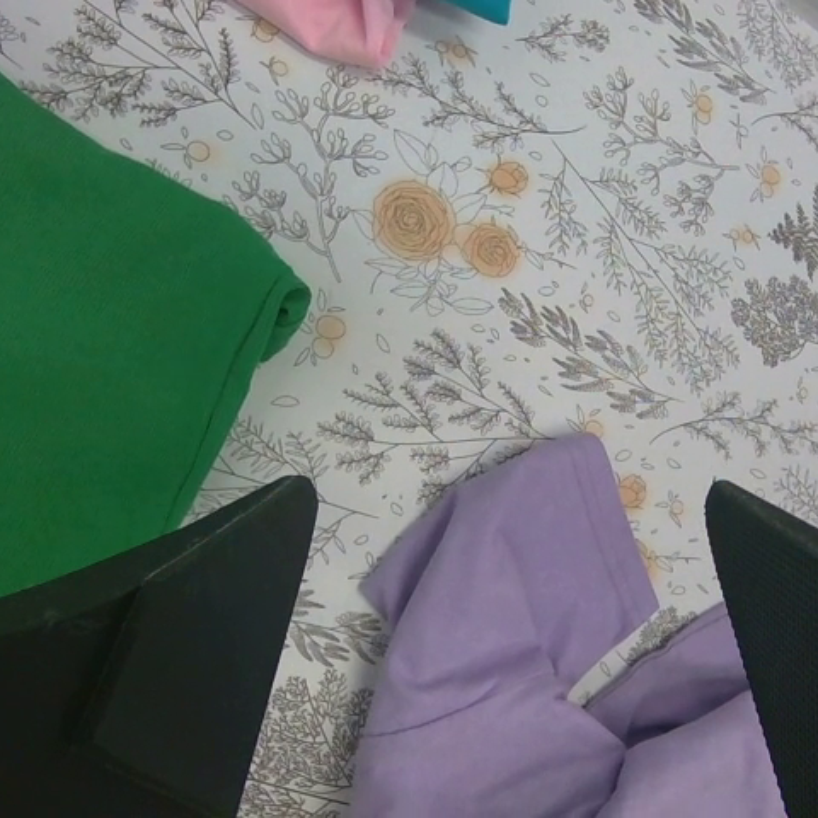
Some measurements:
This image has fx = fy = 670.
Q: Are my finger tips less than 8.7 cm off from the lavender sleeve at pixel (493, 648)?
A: No
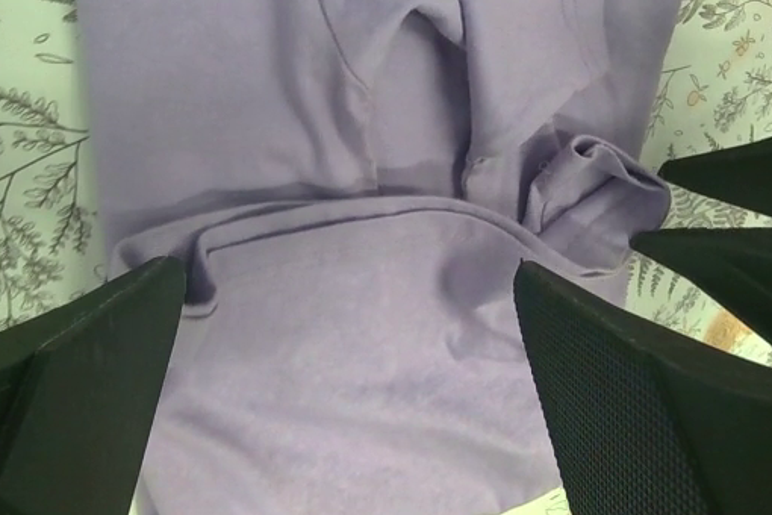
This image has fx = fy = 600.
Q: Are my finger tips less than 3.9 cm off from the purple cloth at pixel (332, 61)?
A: No
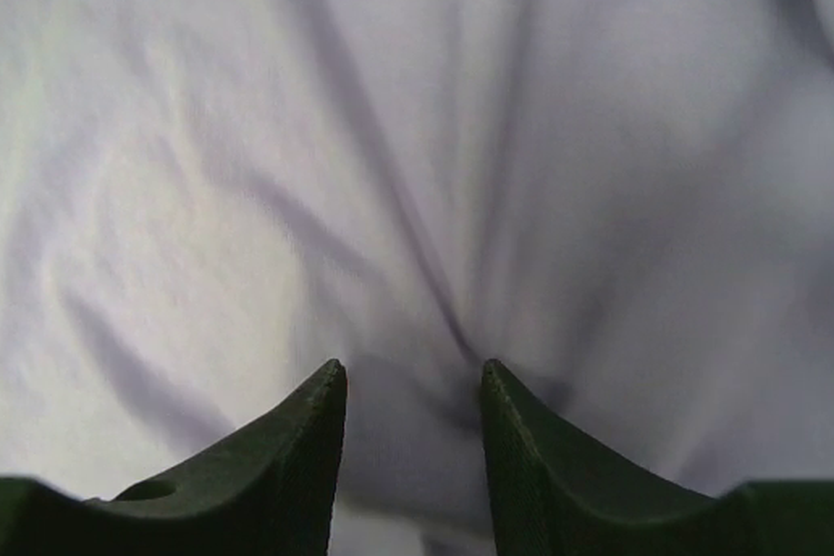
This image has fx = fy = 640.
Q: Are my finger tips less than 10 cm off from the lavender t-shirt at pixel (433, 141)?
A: Yes
